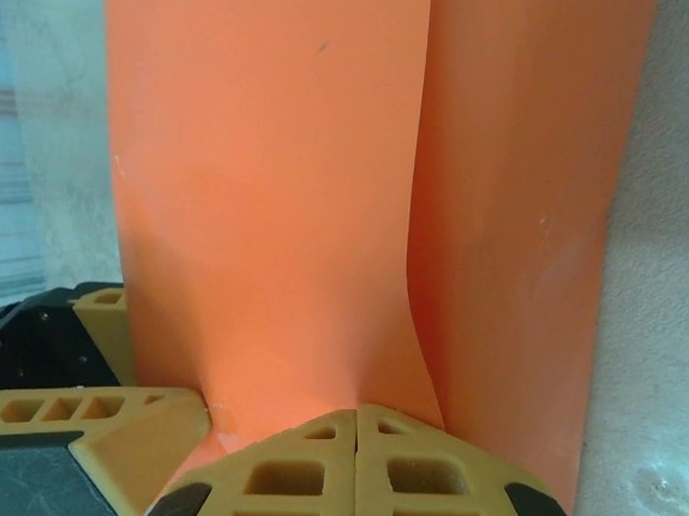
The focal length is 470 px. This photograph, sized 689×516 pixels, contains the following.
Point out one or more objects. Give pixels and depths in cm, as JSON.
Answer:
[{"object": "paper", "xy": [277, 154], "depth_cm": 10.8}]

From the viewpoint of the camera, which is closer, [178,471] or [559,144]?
[559,144]

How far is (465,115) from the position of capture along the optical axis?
0.083 m

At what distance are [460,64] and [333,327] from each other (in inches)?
2.37

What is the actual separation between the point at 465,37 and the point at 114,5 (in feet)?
0.358

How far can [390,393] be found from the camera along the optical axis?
0.326 feet

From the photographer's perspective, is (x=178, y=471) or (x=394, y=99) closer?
(x=394, y=99)

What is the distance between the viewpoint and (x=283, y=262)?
4.51 inches

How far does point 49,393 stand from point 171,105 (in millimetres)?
99

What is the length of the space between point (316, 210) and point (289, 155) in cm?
1.4

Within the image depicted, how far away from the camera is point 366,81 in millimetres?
89

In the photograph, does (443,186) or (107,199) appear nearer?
(443,186)

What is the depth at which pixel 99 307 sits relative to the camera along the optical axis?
0.202 meters

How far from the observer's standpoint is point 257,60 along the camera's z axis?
10.5 centimetres

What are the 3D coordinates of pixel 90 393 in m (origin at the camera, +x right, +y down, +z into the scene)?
(-0.081, 0.043, 0.153)

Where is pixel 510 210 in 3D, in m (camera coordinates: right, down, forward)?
(0.032, -0.009, 0.091)

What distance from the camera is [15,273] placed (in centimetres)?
59.9

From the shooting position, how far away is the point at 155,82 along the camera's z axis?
0.133m
